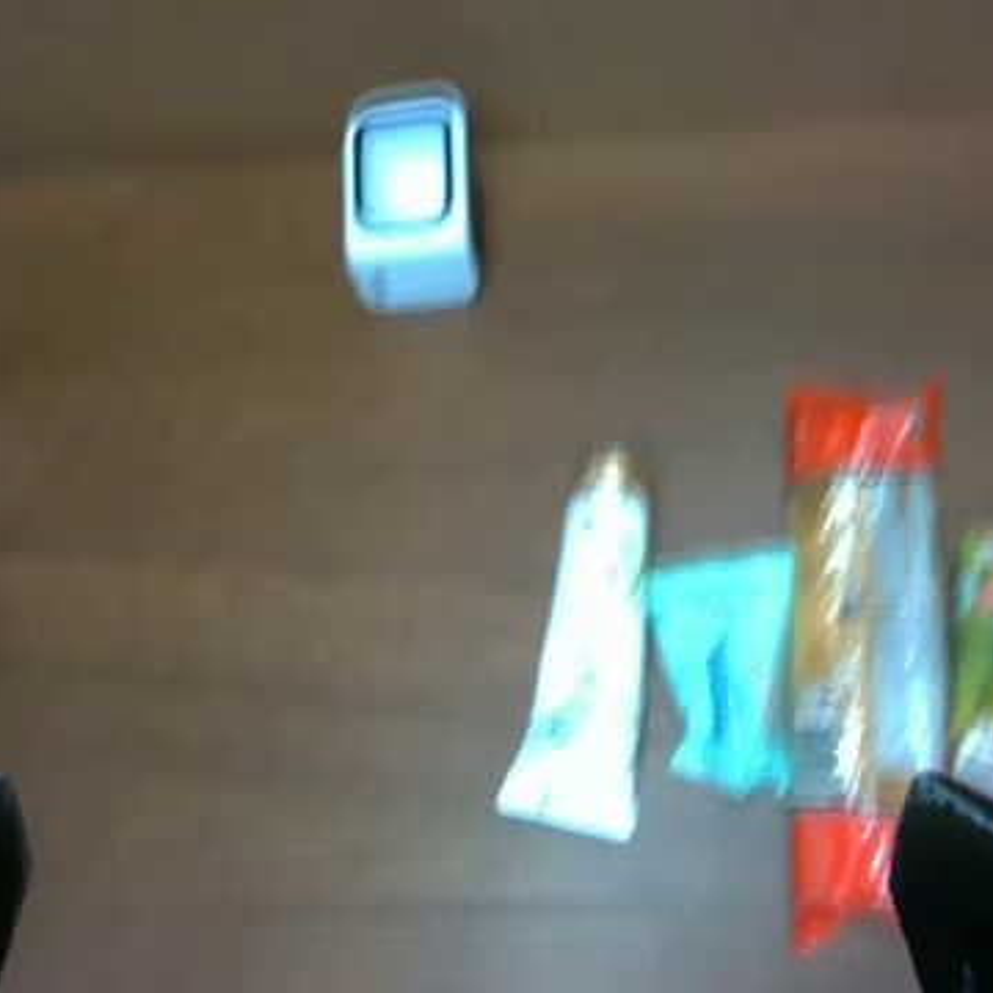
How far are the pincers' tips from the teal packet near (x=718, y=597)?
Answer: approx. 44.2 cm
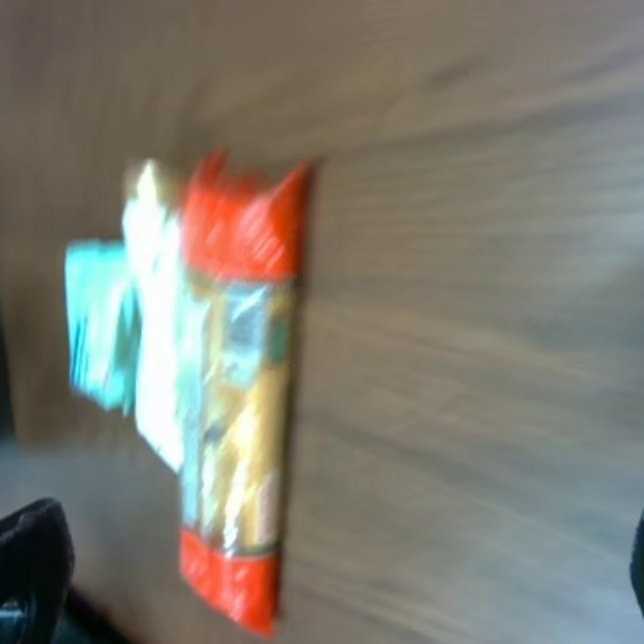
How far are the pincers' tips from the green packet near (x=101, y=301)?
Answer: approx. 37.4 cm
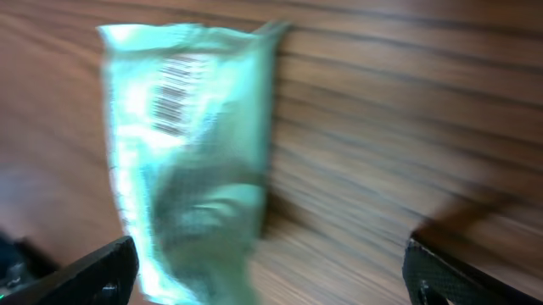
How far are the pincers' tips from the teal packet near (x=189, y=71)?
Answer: approx. 6.5 cm
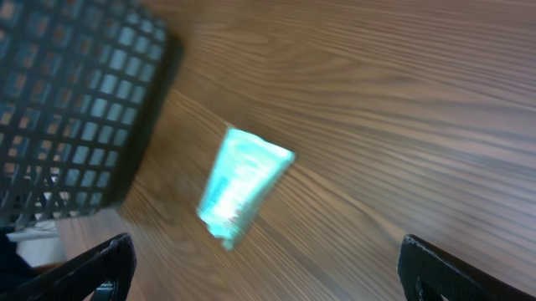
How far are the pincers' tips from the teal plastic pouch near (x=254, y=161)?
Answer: approx. 20.0 cm
